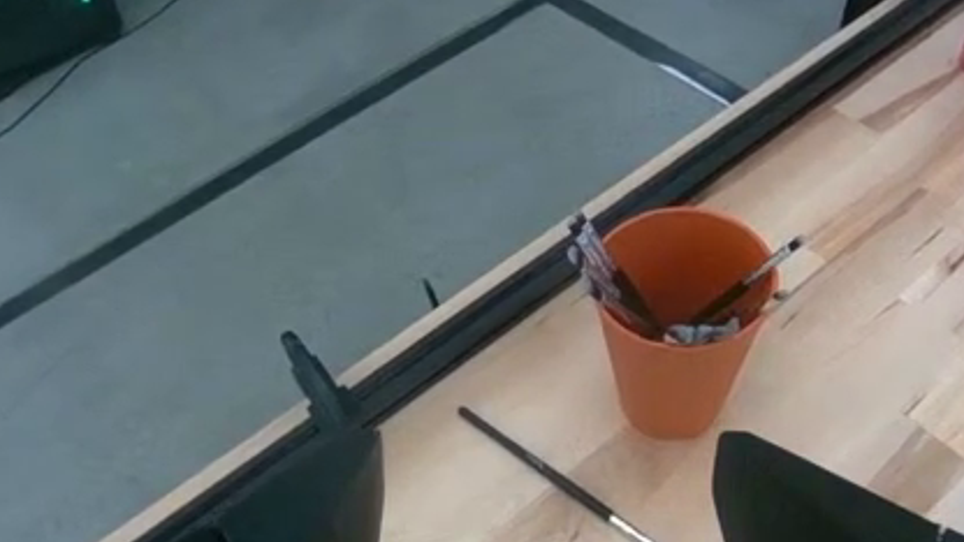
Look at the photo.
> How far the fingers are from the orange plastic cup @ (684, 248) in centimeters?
roughly 27 cm
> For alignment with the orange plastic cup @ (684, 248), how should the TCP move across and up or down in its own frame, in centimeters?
8 cm to the right, 3 cm down
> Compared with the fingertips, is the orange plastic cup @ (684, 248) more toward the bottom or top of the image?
top
